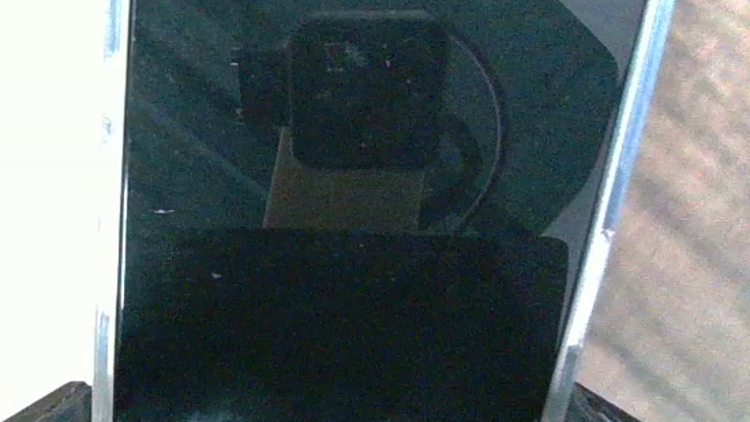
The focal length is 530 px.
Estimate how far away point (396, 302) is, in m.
0.082
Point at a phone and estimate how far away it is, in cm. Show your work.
Position in the image: (374, 126)
Edges: (105, 214), (613, 226)
Size in pixels = sqrt((613 - 105)^2 + (226 - 214)^2) = 508 px
Actual size: about 7.7 cm
Distance from the camera = focal length * actual size / size in pixels = 530 * 7.7 / 508 = 8.0 cm
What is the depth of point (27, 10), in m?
0.099
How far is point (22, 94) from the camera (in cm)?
10.2
